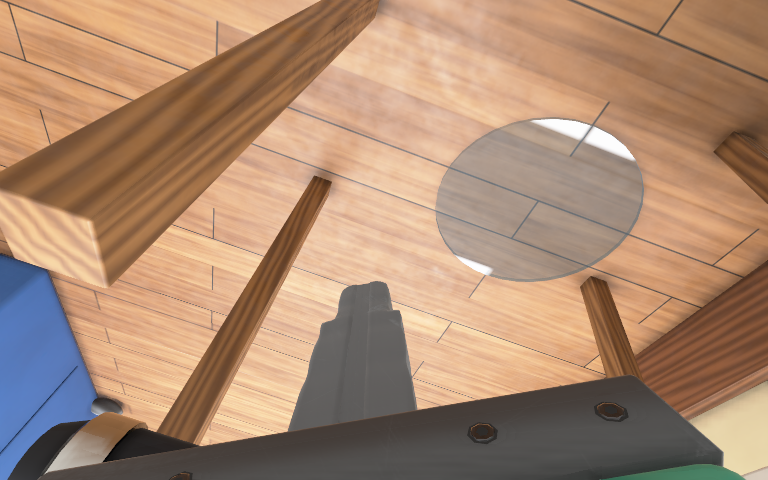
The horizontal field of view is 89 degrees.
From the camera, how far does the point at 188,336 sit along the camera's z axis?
1.639 m

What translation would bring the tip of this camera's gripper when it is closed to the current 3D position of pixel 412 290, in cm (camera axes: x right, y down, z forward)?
(9.7, 12.8, 105.0)

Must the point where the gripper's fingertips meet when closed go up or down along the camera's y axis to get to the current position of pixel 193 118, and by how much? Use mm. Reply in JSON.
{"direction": "up", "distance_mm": 110}

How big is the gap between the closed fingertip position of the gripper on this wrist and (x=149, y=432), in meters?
0.132

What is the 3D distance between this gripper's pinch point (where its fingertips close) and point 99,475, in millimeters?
122

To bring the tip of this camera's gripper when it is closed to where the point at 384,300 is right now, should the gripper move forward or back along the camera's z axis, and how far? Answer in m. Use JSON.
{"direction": "back", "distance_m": 0.026}

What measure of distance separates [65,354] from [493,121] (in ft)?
6.810

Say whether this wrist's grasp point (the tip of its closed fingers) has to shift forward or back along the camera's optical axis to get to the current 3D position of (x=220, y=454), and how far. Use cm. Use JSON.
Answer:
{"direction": "back", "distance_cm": 11.4}

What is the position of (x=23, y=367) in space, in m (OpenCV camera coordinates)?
(-1.428, 0.505, 1.544)

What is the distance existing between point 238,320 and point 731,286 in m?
1.205

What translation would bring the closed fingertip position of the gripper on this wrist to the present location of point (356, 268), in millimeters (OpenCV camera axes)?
(-78, 57, 1031)

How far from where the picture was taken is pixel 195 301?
1.472 metres

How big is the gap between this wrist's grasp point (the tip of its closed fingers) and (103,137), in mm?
173

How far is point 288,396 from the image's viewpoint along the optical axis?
1.822 meters

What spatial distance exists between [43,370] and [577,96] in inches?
87.16

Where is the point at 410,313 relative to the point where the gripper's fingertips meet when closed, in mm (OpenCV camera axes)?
(96, 214, 1121)

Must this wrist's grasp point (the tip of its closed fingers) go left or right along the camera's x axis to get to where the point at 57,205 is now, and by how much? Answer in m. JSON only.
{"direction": "left", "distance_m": 0.137}

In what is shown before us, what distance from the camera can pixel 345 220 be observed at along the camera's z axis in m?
1.101

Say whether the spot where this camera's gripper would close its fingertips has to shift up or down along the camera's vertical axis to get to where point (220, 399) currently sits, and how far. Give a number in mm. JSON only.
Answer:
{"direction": "down", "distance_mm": 210}

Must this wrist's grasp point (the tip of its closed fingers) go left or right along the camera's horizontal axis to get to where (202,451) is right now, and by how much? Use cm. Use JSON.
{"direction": "left", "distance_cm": 2.5}
